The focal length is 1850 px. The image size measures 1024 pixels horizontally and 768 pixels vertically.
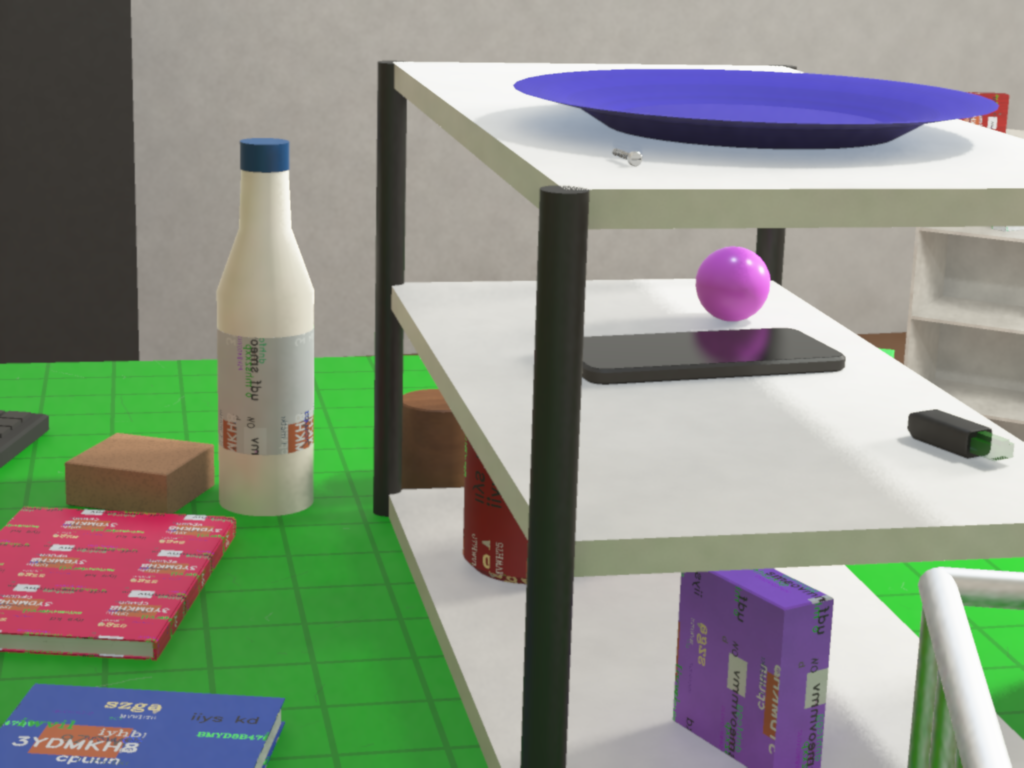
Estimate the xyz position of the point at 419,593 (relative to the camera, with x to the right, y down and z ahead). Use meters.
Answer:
(-0.052, 0.118, 1.043)

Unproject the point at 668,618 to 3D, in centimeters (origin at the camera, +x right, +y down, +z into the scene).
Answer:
(8.3, 12.4, 98.0)

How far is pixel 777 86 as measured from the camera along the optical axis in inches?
36.19

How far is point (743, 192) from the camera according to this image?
0.677 meters

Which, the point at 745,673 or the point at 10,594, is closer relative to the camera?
the point at 745,673

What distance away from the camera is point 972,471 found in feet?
2.623

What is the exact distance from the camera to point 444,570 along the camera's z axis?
1.038m

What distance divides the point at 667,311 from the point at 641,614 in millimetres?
193

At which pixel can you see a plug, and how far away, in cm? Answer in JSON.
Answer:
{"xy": [958, 435], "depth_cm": 81.7}

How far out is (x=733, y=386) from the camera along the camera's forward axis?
0.924 m

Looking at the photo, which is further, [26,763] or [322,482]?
[322,482]

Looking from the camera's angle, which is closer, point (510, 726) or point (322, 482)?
point (510, 726)

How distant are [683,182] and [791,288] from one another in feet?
13.499

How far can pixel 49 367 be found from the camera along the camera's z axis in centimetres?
149.0

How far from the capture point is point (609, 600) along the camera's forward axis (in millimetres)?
1002

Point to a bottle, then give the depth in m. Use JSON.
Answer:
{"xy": [265, 348], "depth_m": 1.132}

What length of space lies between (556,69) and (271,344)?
0.789 feet

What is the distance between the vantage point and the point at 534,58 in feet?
14.414

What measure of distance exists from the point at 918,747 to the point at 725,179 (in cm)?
22.3
